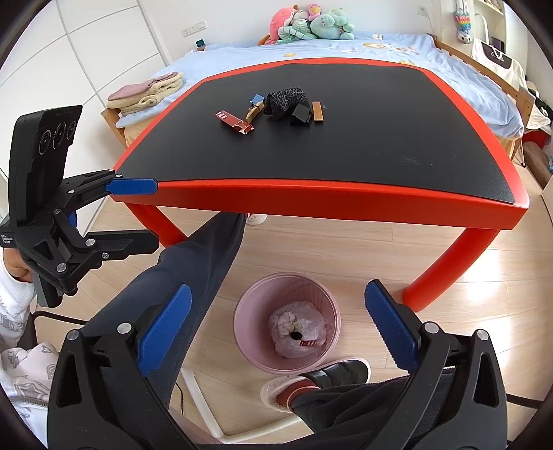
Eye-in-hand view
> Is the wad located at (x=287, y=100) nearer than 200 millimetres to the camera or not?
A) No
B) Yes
A) No
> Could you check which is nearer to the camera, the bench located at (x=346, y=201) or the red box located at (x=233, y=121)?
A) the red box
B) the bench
B) the bench
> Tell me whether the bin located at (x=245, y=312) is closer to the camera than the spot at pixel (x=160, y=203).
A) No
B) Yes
A) No
